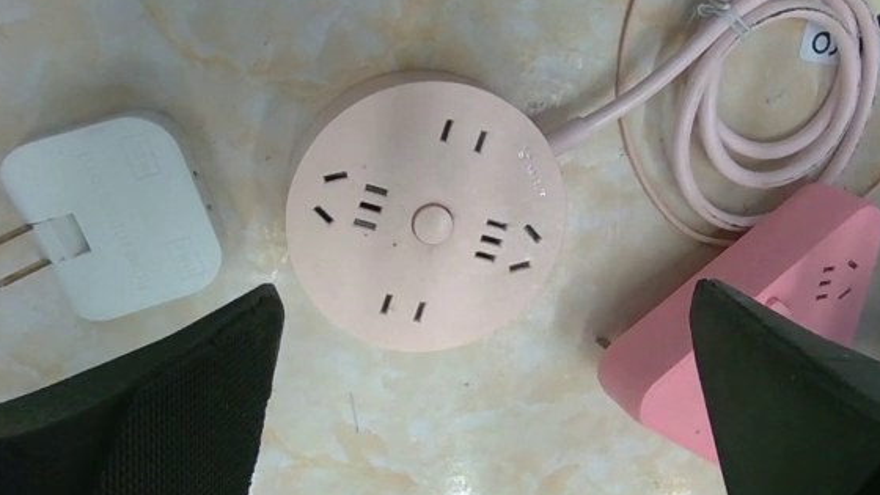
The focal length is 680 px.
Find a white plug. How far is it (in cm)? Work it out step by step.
Location: (102, 184)
Edges: (63, 133), (118, 317)
Apparent size = √((118 − 63)² + (317 − 133)²) = 192 px
Actual size ≈ 6.4 cm
Distance = focal length × actual size ÷ apparent size = 680 × 6.4 ÷ 192 = 22.7 cm
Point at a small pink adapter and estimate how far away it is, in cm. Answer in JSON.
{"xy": [800, 263], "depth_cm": 26.8}
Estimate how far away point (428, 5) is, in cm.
24.4
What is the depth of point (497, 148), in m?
0.236
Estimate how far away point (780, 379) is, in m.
0.104
